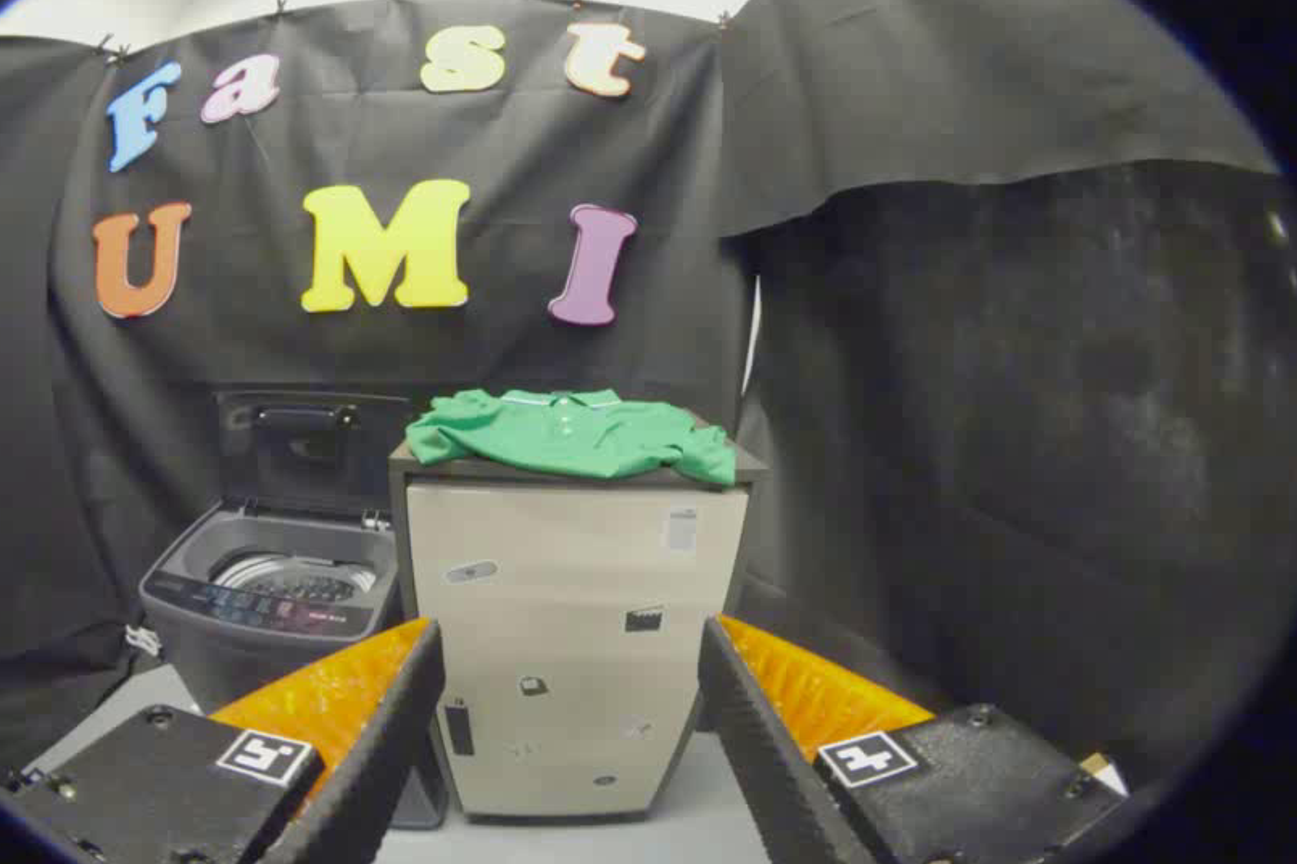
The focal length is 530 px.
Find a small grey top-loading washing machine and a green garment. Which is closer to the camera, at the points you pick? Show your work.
Small grey top-loading washing machine: pixel (269, 584), depth ≈ 72.8 cm
Green garment: pixel (585, 436), depth ≈ 57.5 cm
Comparison: 57.5 < 72.8
Answer: green garment
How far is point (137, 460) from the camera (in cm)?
102.4
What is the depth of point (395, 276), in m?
0.995
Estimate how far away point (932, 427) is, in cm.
61.2
